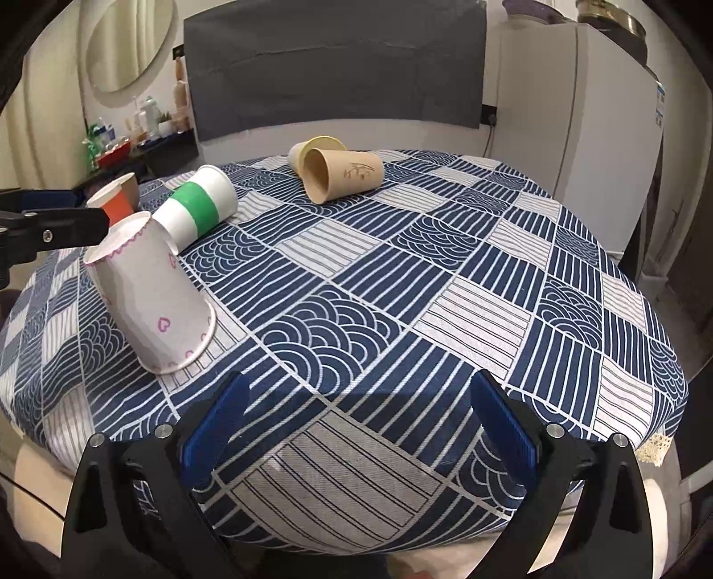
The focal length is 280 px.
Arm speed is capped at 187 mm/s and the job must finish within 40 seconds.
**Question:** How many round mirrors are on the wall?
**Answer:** One mirror

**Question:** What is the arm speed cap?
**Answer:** The arm speed is capped at 187 mm/s.

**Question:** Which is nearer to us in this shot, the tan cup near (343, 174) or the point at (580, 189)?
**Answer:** the tan cup near (343, 174)

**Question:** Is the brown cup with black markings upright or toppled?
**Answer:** Toppled

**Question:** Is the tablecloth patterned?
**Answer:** Yes

